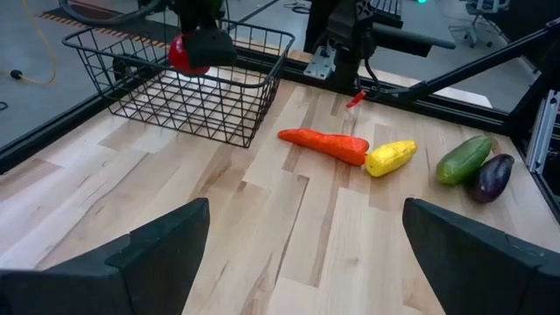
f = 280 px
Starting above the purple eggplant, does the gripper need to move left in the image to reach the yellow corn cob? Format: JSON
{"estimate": "yes"}
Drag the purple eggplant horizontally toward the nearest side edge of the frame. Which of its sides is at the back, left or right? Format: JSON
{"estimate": "left"}
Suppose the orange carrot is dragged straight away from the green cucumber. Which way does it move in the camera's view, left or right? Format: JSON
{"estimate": "left"}
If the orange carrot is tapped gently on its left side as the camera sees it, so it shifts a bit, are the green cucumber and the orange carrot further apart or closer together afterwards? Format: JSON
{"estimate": "closer together"}
